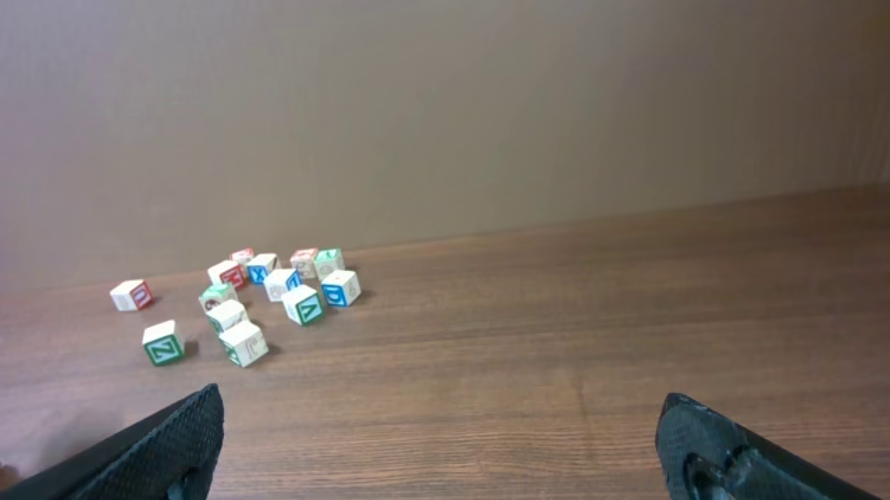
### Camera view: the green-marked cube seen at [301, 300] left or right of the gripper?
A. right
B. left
B.

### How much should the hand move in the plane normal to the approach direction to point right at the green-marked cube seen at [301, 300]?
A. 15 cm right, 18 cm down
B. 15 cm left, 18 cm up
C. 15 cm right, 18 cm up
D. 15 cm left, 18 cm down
D.

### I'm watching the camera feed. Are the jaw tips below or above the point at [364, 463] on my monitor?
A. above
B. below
A.

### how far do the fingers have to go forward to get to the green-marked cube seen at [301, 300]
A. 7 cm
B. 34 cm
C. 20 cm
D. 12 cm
B.

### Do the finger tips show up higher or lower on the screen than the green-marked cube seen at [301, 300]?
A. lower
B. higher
A.

